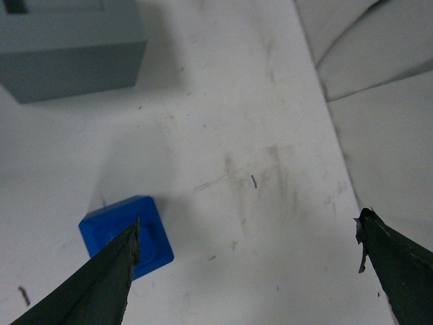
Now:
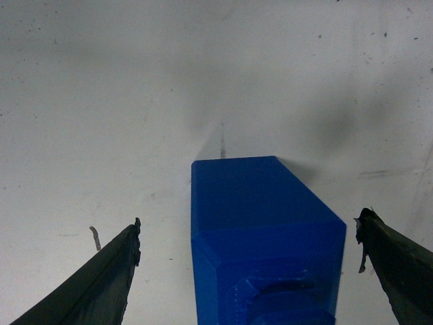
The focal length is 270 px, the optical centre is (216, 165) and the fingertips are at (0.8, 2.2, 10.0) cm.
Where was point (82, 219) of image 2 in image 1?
[11, 283]
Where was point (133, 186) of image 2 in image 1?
[48, 244]
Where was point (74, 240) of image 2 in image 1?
[6, 304]
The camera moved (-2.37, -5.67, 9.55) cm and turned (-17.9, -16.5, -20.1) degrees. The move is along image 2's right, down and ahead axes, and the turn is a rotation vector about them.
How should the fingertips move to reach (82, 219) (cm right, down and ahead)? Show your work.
In image 1: (11, 283)
Lens distortion: small
Corrected for the turn = (11, 283) rotated by (17.9, 16.5, 20.1) degrees = (110, 133)
Disparity in y = 133 - 219 = -86 px
Pixels from centre = 133 - 165 = -32 px
Depth = (focal length × move down - pixels from centre × move ahead) / disparity = (270 × (-5.67) - (-32) × 9.55) / (-86) = (-1530.9 - (-305.6)) / (-86) = -1225.3 / (-86) = 14.2 cm
Right of the camera = (x - centre x) × depth / focal length = (82 - 216) × 14.2 / 270 = -7.0 cm
Down from the camera = (y - centre y) × depth / focal length = (219 - 165) × 14.2 / 270 = 2.8 cm
Offset = (right, down, depth) - fingertips = (-7.0, 2.8, 14.2) - (0.8, 2.2, 10.0) = (-7.8, 0.6, 4.2) cm
If I closed now, would that point be between the fingertips? no
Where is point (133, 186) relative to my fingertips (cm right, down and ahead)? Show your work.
In image 1: (48, 244)
Lens distortion: small
Corrected for the turn = (48, 244) rotated by (17.9, 16.5, 20.1) degrees = (142, 113)
Disparity in y = 113 - 186 = -73 px
Pixels from centre = 113 - 165 = -52 px
Depth = (focal length × move down - pixels from centre × move ahead) / disparity = (270 × (-5.67) - (-52) × 9.55) / (-73) = (-1530.9 - (-496.6)) / (-73) = -1034.3 / (-73) = 14.2 cm
Right of the camera = (x - centre x) × depth / focal length = (133 - 216) × 14.2 / 270 = -4.4 cm
Down from the camera = (y - centre y) × depth / focal length = (186 - 165) × 14.2 / 270 = 1.1 cm
Offset = (right, down, depth) - fingertips = (-4.4, 1.1, 14.2) - (0.8, 2.2, 10.0) = (-5.2, -1.1, 4.2) cm
If I closed now, would that point be between the fingertips? no
